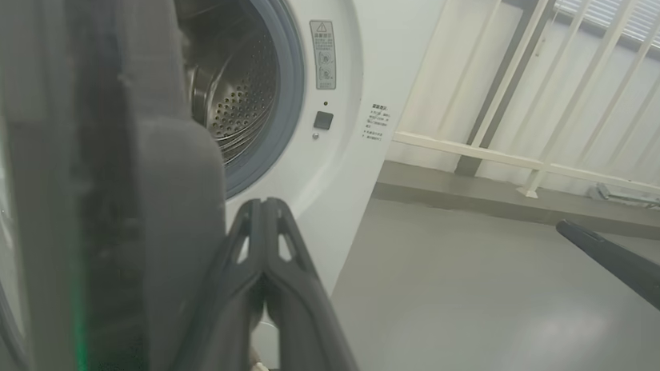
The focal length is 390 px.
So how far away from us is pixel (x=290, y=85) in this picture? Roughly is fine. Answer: 0.5 m.
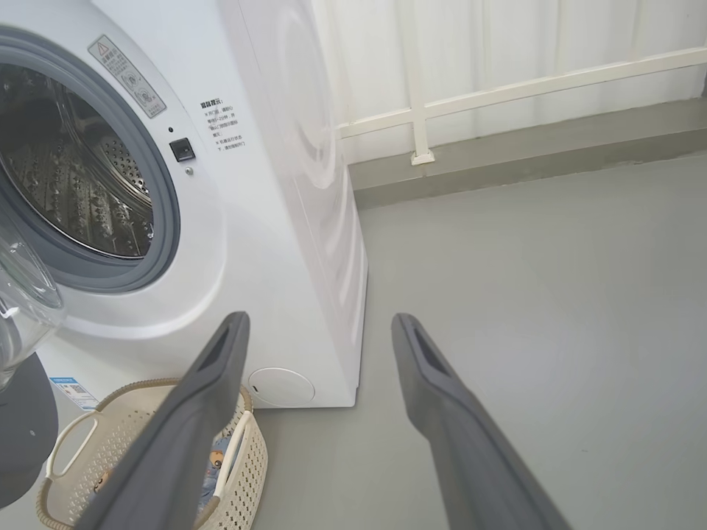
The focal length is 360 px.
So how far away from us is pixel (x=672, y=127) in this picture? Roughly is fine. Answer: 1.1 m.
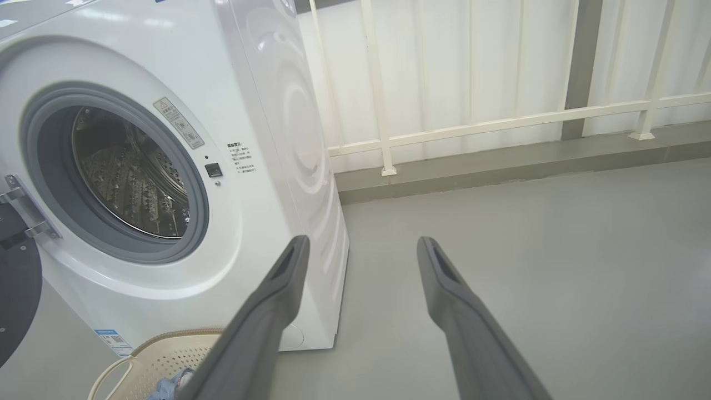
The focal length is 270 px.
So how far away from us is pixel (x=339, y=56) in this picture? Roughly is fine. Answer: 1.2 m.
